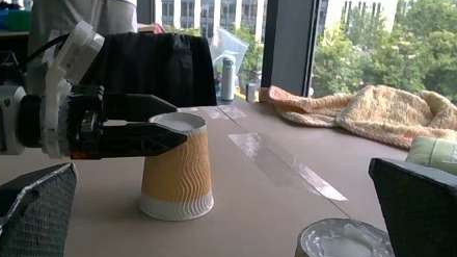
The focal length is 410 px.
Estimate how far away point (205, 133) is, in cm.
37.6
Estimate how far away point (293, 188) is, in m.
0.434
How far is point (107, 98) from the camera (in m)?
0.369
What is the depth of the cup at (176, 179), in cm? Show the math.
Actual size: about 9.9 cm
Edge pixels: (176, 112), (176, 220)
Size in the image = 220 - 112 = 108 px
Depth = focal length * actual size / size in the image = 410 * 9.9 / 108 = 37.6 cm
